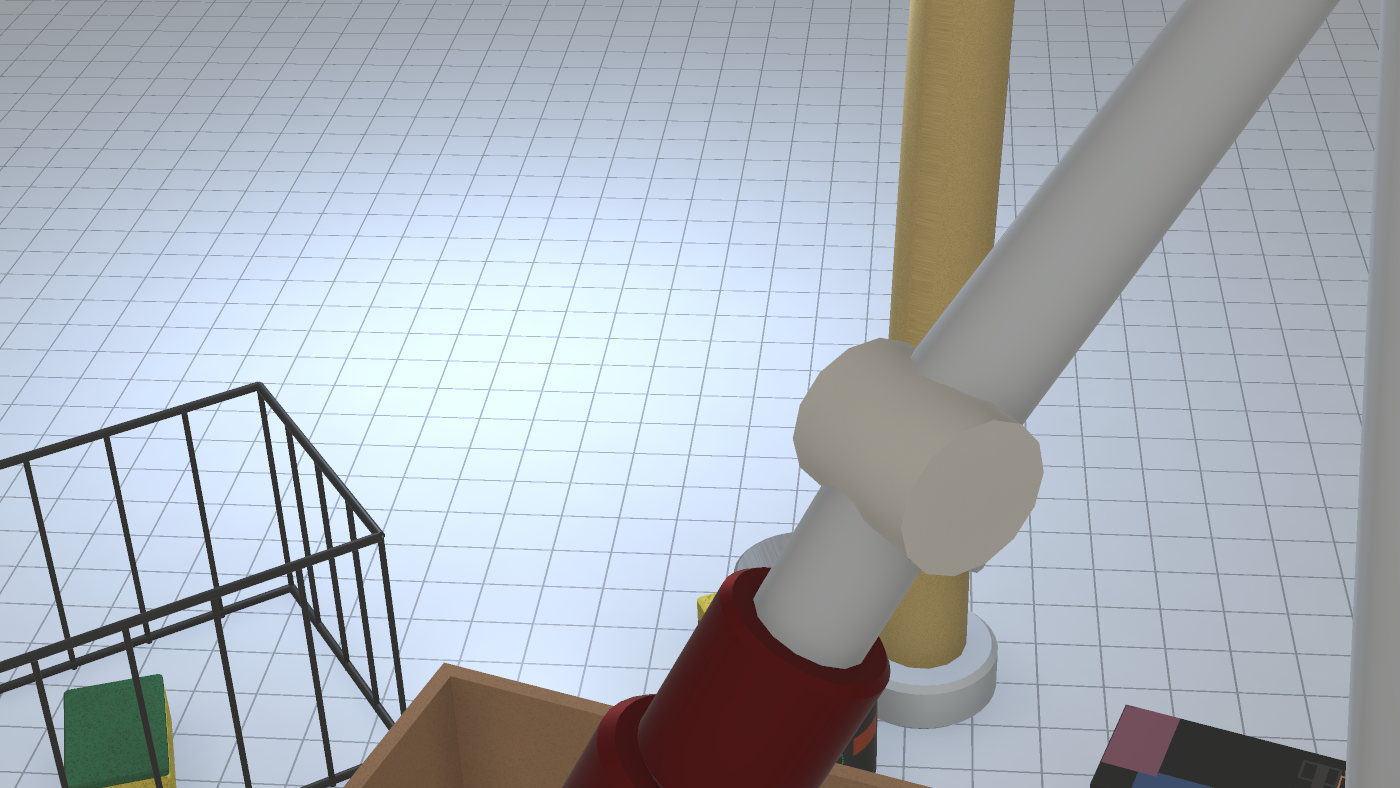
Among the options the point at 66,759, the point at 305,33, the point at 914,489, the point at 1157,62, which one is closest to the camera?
the point at 914,489

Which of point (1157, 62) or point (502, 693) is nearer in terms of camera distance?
point (1157, 62)

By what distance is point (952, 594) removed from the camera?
1328 millimetres

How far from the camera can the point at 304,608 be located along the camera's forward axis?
1.26m

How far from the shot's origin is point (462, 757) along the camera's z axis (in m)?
1.26

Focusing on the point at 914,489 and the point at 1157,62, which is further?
the point at 1157,62

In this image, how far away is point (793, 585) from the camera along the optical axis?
0.67 meters

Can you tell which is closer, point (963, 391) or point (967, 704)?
point (963, 391)

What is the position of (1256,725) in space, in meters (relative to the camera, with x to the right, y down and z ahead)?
(0.346, 0.206, 1.351)

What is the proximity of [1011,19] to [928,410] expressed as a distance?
597mm

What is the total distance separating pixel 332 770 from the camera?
1323mm

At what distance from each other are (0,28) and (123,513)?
1163mm

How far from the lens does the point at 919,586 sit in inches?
51.97

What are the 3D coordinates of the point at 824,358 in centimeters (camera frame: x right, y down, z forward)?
(10.0, -2.8, 173.9)

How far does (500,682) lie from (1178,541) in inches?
21.18

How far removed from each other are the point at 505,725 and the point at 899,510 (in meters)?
0.64

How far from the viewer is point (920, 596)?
4.343 feet

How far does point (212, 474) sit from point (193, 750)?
1.027 feet

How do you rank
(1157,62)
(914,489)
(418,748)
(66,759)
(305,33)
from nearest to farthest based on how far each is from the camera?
1. (914,489)
2. (1157,62)
3. (418,748)
4. (66,759)
5. (305,33)

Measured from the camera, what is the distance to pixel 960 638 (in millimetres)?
1355

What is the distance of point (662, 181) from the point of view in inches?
79.36

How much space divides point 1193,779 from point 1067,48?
1198 millimetres

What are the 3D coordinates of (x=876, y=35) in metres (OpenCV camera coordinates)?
(0.186, -0.378, 2.292)
